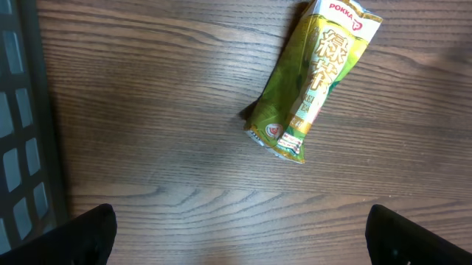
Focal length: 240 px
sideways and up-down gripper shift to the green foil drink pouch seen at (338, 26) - 2.9 inches to the right / 2.6 inches up
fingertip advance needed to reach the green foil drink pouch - 4.7 inches
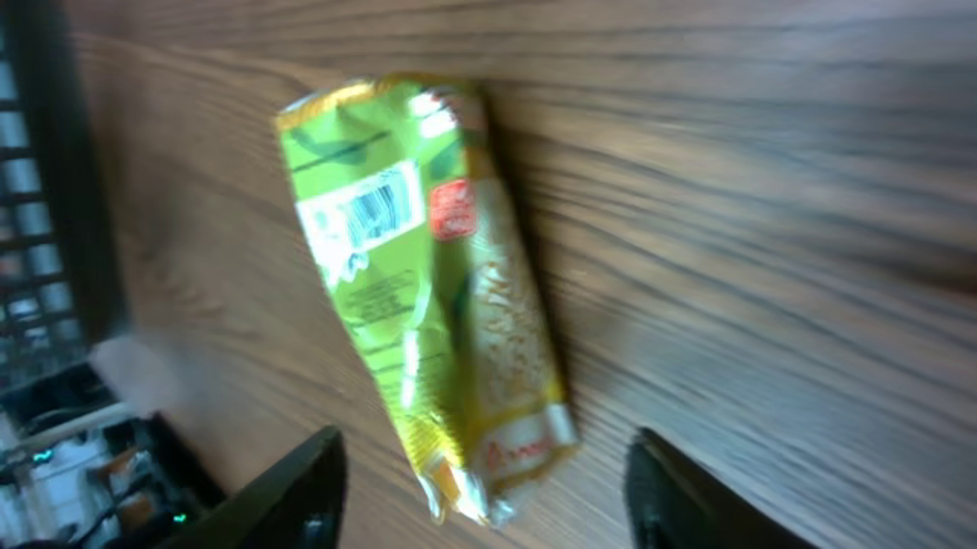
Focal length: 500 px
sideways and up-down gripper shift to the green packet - 0.9 inches to the left / 1.3 inches up
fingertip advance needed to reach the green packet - 2.4 inches
